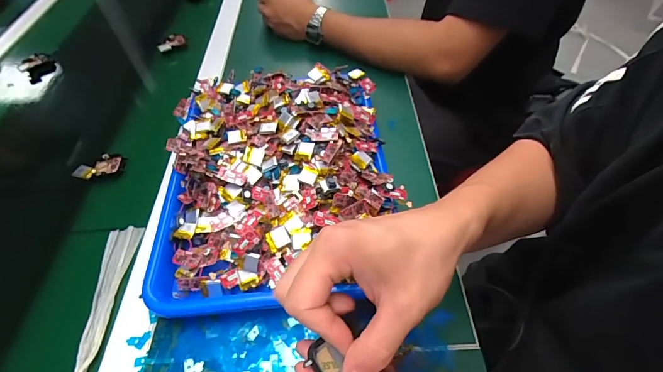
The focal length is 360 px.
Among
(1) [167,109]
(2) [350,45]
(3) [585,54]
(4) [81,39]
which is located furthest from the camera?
(3) [585,54]

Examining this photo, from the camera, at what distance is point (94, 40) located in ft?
3.60

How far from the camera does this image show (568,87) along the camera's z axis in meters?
0.68

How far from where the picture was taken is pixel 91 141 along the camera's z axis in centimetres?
118.1

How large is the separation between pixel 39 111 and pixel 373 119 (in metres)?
1.15

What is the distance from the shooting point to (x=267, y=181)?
1.282 feet

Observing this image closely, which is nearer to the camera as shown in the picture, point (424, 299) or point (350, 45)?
point (424, 299)

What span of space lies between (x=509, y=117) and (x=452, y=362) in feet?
1.81

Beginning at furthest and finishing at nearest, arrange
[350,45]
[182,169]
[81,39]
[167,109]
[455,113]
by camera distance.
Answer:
[167,109] → [81,39] → [455,113] → [350,45] → [182,169]

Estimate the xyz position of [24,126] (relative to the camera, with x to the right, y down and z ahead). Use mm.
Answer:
(-894, -173, 1037)

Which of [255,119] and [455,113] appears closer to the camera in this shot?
[255,119]

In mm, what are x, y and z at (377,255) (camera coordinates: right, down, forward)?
(26, 39, 202)

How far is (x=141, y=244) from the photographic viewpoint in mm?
398

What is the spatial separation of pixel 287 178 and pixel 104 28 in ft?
3.43

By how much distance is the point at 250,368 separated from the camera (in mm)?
313

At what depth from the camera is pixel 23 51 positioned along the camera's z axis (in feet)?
3.50

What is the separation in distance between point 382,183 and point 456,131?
0.43m

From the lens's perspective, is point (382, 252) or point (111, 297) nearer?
point (382, 252)

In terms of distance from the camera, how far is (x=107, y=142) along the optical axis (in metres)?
1.24

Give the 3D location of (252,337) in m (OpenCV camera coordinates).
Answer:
(-0.073, 0.139, 0.328)

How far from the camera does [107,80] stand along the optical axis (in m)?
1.20

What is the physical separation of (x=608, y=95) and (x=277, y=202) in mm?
304

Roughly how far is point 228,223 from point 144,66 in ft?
3.45
